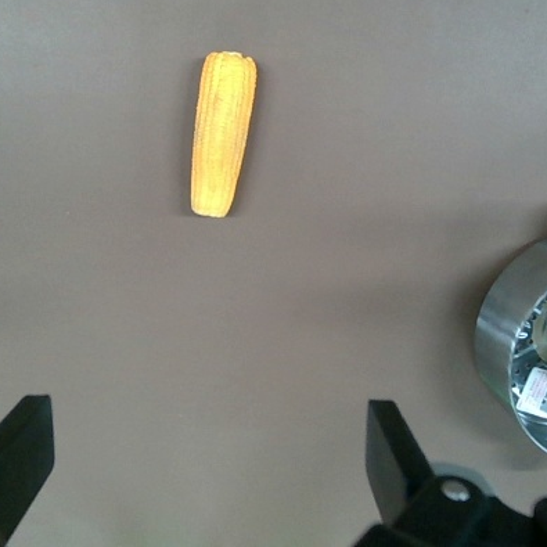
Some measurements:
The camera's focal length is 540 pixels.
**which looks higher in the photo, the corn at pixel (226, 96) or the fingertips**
the corn at pixel (226, 96)

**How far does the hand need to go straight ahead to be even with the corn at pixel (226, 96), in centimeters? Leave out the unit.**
33.6

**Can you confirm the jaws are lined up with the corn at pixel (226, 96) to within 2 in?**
no

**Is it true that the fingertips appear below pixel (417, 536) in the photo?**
no

